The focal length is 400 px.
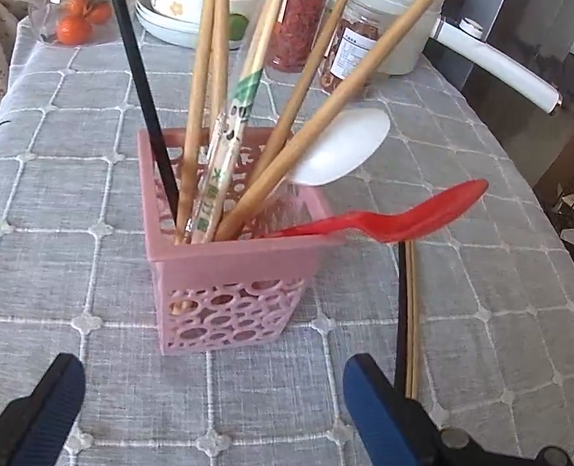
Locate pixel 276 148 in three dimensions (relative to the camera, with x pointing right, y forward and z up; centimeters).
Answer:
(-0.4, 18.6, 4.0)

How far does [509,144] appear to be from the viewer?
4.062 ft

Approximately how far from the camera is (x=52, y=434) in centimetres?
7.4

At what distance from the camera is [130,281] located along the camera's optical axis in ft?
0.740

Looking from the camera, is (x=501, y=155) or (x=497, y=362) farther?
(x=501, y=155)

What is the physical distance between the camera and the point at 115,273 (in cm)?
22.6

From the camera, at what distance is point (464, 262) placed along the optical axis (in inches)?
12.54

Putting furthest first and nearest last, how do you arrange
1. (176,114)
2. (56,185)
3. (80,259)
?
(176,114), (56,185), (80,259)

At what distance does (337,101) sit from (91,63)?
341 mm

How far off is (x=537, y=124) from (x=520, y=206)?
4.876 feet

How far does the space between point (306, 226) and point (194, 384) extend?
0.109 meters

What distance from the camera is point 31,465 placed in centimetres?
6.0

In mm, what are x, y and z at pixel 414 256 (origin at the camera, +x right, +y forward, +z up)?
(103, 305, -17)

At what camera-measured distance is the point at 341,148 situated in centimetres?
16.1

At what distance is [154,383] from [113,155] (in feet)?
0.597

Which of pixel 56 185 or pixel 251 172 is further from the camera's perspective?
pixel 56 185

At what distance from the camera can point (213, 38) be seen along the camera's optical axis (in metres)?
0.158

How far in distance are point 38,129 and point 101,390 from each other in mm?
233

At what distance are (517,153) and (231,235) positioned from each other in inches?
54.68

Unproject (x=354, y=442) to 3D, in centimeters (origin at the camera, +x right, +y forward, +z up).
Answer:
(4.3, 20.0, -11.7)

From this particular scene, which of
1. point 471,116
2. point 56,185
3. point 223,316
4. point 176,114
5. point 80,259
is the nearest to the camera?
point 223,316

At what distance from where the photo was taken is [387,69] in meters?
0.478
